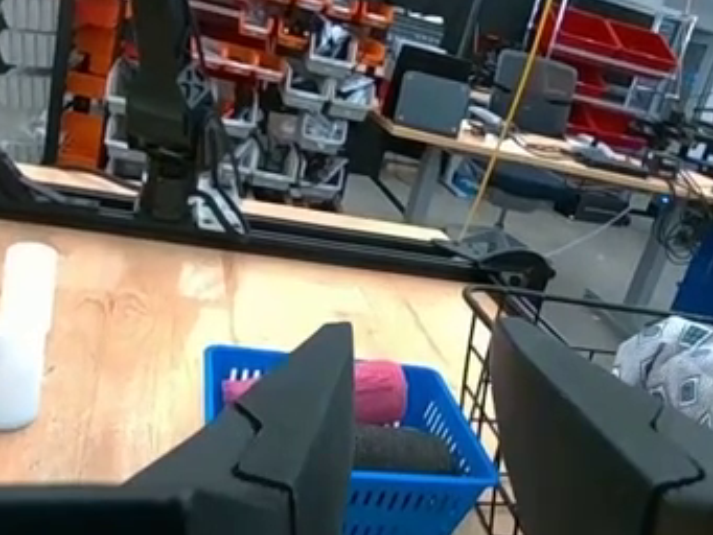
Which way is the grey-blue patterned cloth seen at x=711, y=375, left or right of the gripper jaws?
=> To line up with the grey-blue patterned cloth seen at x=711, y=375, the gripper must shift right.
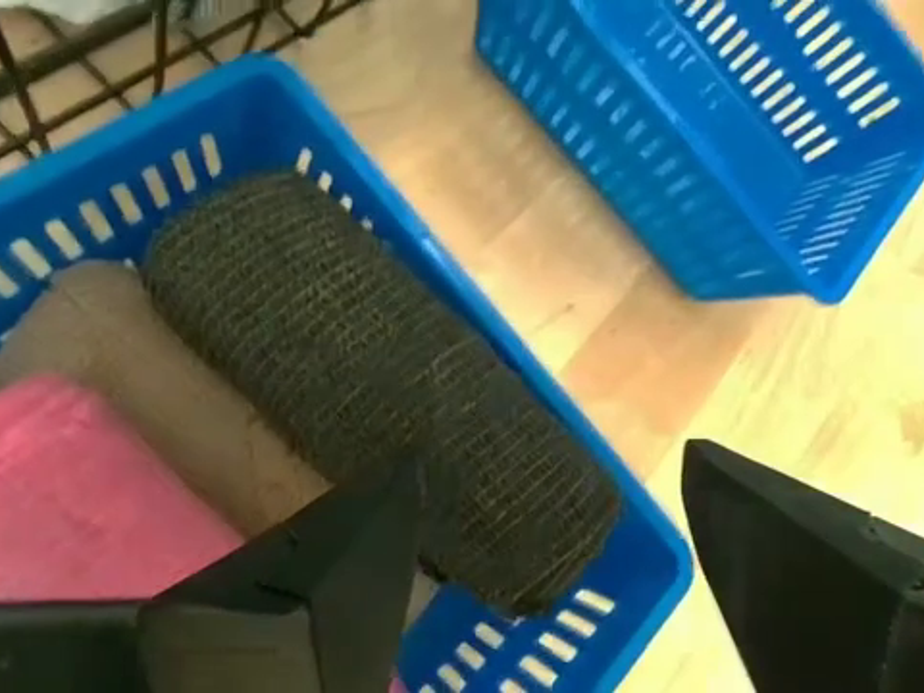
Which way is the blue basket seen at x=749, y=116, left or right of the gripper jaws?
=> To line up with the blue basket seen at x=749, y=116, the gripper must shift right.
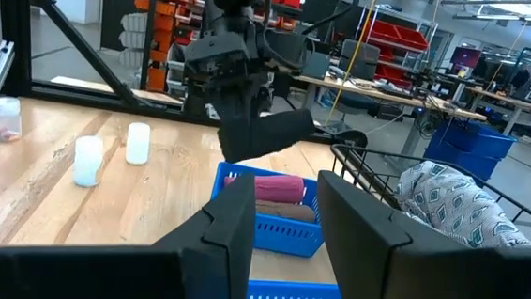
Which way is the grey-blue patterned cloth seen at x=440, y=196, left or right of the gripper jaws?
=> To line up with the grey-blue patterned cloth seen at x=440, y=196, the gripper must shift right.
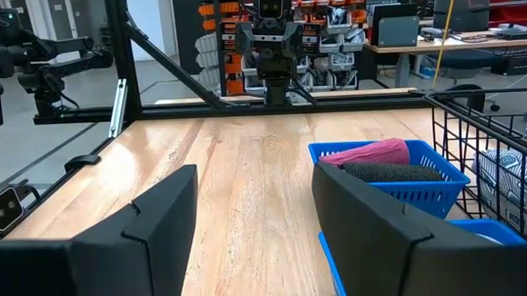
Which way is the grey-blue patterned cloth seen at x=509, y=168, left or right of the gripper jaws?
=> To line up with the grey-blue patterned cloth seen at x=509, y=168, the gripper must shift right.
